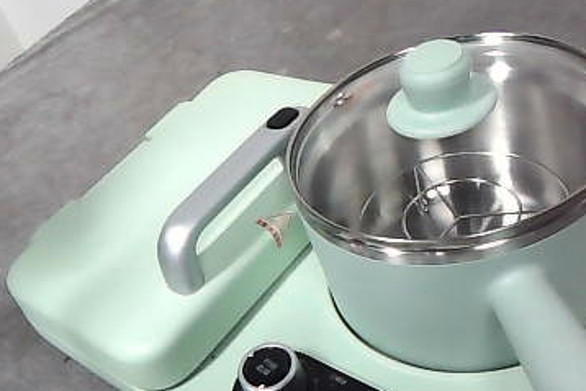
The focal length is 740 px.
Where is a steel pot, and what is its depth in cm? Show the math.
Position in the image: (457, 174)
Endpoints: (397, 357), (536, 36)
Apparent size = sqrt((536 - 397)^2 + (357 - 36)^2) = 350 px
Physical size: about 17.3 cm
Distance = focal length * physical size / apparent size = 740 * 17.3 / 350 = 36.6 cm
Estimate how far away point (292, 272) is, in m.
0.452
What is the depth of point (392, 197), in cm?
38.2
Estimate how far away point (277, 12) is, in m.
0.808
